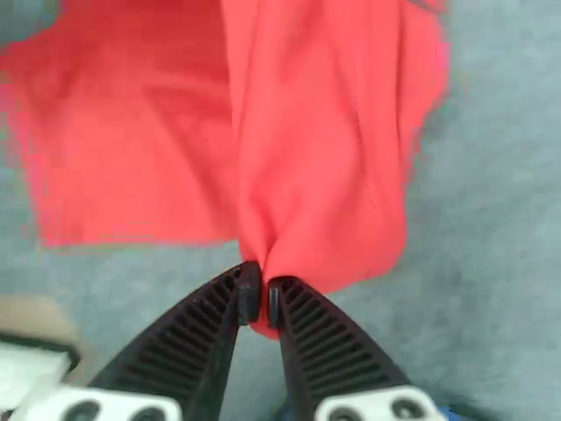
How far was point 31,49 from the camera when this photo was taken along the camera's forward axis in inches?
7.55

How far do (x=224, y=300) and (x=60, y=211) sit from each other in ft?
0.50

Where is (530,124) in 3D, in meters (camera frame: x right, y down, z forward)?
(0.138, -0.050, 0.227)

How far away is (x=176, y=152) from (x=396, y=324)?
0.18 meters

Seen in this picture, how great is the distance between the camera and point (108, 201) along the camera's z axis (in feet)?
0.73

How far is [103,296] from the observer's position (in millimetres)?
241

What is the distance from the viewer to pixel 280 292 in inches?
4.76

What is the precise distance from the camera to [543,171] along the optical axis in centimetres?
23.8

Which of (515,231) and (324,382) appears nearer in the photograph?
(324,382)

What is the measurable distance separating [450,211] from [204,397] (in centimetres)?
20.1

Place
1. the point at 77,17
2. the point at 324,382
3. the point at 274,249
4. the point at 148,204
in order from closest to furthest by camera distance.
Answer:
the point at 324,382, the point at 274,249, the point at 77,17, the point at 148,204

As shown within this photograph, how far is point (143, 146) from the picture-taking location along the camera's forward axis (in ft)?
0.69

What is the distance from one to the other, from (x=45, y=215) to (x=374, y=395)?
0.21 metres

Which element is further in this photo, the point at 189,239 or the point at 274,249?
the point at 189,239

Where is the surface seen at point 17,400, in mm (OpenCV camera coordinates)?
(-175, 122, 253)

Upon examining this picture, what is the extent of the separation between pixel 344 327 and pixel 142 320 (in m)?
0.19

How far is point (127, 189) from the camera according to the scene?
0.22m

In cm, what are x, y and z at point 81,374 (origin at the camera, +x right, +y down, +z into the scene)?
(-13.7, 10.8, 26.1)

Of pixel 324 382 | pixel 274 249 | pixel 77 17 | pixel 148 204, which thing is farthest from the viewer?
pixel 148 204

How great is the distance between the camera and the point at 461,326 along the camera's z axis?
27.2 centimetres

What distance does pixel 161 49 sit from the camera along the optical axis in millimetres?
199

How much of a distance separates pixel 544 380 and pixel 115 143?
1.109 feet

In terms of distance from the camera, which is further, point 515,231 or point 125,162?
point 515,231
